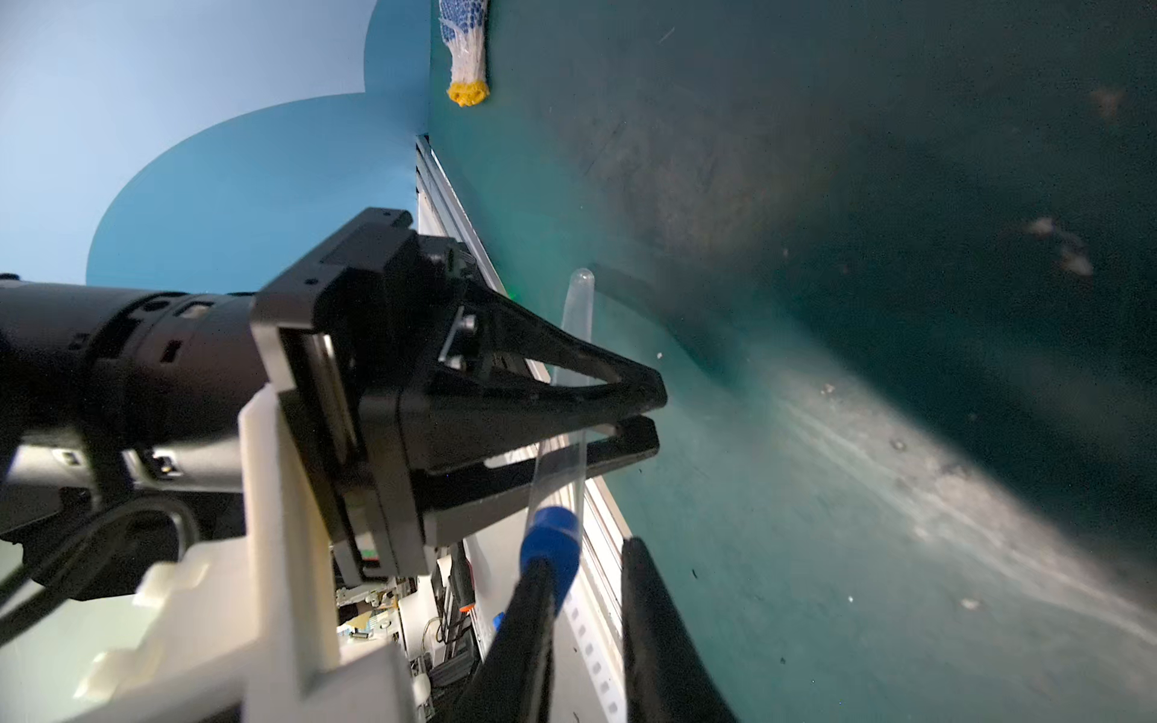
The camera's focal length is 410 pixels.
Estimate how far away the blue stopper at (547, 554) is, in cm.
9.4
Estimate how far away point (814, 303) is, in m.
0.121
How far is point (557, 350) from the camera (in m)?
0.141
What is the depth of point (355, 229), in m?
0.106
